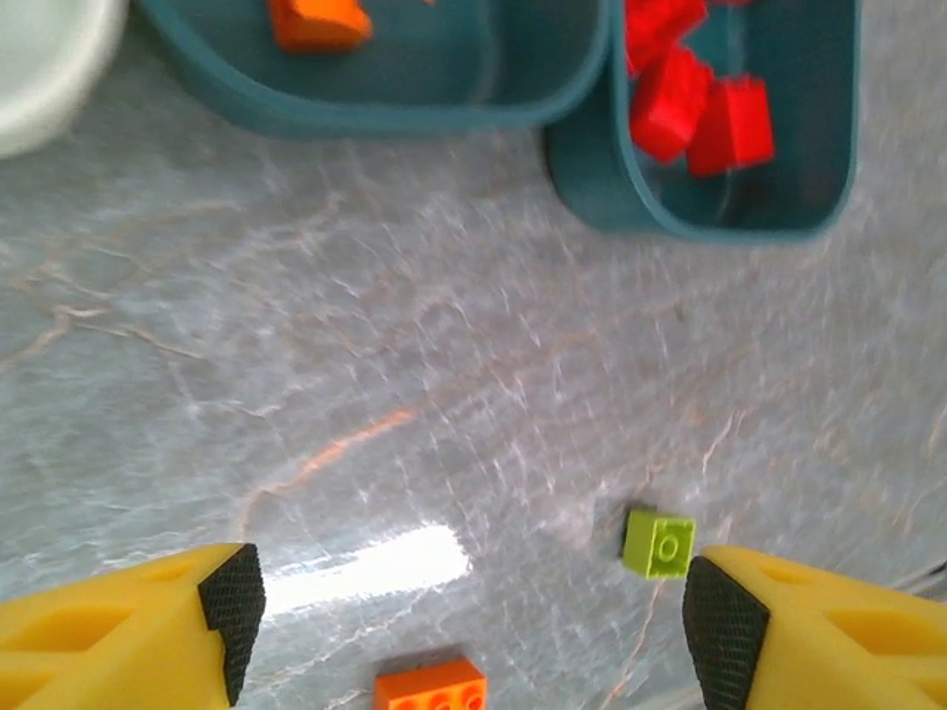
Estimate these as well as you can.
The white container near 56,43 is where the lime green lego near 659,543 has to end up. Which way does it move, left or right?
Left.
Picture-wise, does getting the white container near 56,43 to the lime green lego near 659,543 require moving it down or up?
Down.
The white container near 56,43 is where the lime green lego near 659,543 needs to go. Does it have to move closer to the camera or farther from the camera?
Closer.
